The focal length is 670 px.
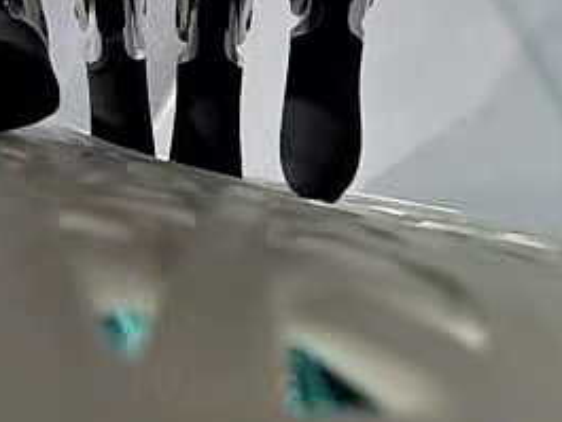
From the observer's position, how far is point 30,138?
123 mm

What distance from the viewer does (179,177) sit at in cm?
12.8

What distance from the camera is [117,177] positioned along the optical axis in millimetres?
125

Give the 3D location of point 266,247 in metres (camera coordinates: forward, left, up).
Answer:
(0.105, 0.002, -0.006)

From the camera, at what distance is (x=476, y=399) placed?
8.9 centimetres

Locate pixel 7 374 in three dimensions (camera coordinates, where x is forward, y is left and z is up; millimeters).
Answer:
(67, 29, -17)

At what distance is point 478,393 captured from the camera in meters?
0.09

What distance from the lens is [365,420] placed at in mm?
80

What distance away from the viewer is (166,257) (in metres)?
0.09

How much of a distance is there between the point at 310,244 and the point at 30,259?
4.6 centimetres

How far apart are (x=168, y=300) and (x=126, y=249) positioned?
1.2 cm

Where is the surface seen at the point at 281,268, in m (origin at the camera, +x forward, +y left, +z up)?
(0.099, 0.000, -0.008)

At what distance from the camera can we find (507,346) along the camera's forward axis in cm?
10.2

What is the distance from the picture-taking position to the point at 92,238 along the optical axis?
0.09 meters
